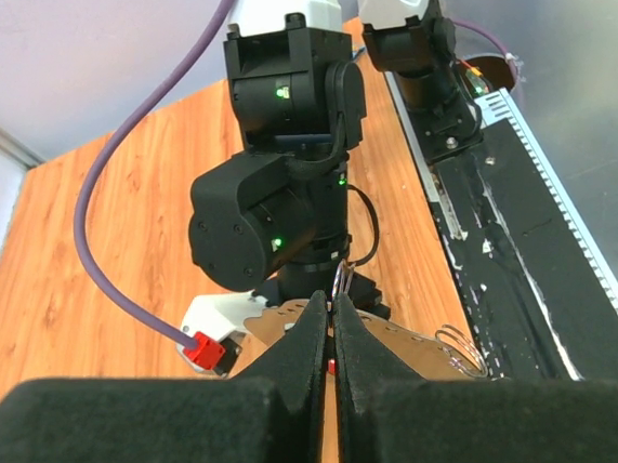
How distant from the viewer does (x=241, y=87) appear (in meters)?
0.31

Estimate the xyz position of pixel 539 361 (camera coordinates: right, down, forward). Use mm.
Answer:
(198, 112, 386)

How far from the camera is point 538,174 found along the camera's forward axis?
473mm

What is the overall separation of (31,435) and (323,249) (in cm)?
30.3

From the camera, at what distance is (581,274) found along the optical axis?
1.330ft

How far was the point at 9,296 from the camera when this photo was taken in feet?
2.47

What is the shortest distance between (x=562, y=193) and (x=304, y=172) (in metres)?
0.30

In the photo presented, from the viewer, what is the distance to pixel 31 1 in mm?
747

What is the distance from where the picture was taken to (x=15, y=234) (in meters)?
0.84

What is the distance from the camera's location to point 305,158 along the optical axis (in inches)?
11.92

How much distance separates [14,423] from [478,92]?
0.61m

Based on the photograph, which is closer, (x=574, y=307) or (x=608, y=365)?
(x=608, y=365)

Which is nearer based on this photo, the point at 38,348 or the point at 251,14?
the point at 251,14

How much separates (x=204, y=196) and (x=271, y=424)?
0.768 feet

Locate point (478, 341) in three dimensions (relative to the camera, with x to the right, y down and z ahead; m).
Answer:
(0.156, 0.101, 0.418)

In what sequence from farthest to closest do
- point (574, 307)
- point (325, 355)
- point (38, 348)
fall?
point (38, 348), point (574, 307), point (325, 355)

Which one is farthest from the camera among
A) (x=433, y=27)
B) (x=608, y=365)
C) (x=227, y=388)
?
(x=433, y=27)

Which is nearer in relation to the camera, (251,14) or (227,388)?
(227,388)

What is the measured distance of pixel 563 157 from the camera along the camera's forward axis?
474 millimetres

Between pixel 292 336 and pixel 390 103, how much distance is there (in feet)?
1.86

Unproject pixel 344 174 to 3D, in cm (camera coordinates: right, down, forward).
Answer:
(2.6, -4.0, 33.0)

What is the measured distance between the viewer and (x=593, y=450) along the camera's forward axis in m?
0.03

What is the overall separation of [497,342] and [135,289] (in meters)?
0.46
